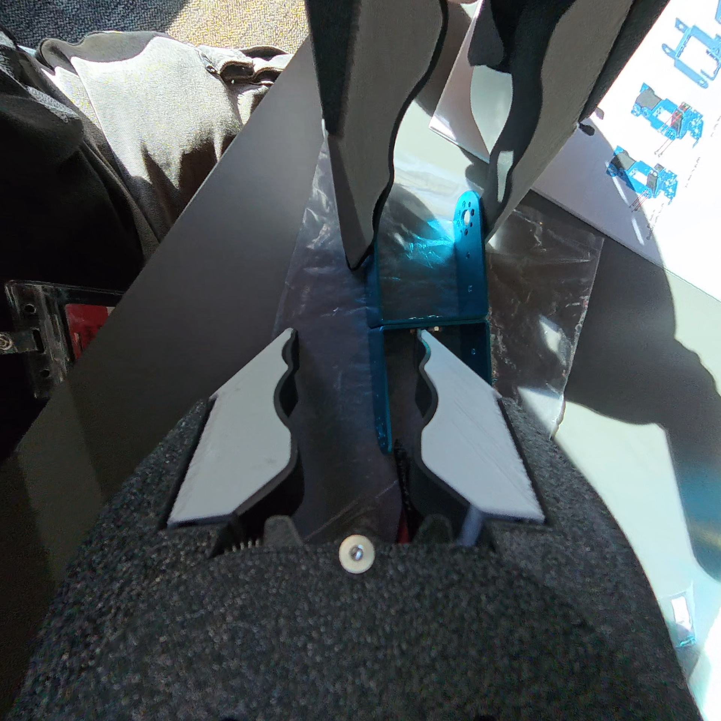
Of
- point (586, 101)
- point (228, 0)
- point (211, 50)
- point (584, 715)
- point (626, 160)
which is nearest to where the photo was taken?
point (584, 715)

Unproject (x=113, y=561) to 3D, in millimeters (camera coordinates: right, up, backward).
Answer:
(-44, -36, -54)

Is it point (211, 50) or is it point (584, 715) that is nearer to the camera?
point (584, 715)

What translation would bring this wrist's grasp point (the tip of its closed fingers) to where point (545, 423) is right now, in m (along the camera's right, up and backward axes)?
(0.115, -0.054, -0.034)

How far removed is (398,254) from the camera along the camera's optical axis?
164mm

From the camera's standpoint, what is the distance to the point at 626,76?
181 mm

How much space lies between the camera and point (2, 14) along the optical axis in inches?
27.76

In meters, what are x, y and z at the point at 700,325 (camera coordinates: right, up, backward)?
(0.230, 0.024, -0.205)

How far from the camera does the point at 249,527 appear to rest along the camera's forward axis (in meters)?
0.065

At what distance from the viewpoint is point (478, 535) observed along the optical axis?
64mm

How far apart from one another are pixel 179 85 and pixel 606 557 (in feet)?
1.373

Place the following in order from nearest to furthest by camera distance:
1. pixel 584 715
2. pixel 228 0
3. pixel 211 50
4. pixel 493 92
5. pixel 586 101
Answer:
pixel 584 715 → pixel 586 101 → pixel 493 92 → pixel 211 50 → pixel 228 0

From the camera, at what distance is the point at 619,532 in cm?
5.8

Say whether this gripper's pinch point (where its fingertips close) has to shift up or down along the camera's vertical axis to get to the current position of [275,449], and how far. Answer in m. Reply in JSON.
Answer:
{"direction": "down", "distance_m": 0.037}

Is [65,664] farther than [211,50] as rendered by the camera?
No

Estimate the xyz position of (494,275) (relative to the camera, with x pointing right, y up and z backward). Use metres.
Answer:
(0.077, 0.049, -0.175)

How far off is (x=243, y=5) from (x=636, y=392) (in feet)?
4.113

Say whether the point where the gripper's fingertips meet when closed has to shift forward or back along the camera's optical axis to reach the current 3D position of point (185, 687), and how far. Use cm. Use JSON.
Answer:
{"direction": "back", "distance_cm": 11.4}

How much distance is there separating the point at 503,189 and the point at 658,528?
24.8 centimetres

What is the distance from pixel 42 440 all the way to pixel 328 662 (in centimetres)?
17.0

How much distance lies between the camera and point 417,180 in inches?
6.45

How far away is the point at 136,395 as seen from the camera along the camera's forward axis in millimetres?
144

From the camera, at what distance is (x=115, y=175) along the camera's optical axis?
0.879ft

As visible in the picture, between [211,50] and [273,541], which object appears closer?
[273,541]

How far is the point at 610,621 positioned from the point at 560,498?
0.068 ft

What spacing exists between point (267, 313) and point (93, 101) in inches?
11.59

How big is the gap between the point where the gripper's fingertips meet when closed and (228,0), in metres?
1.197
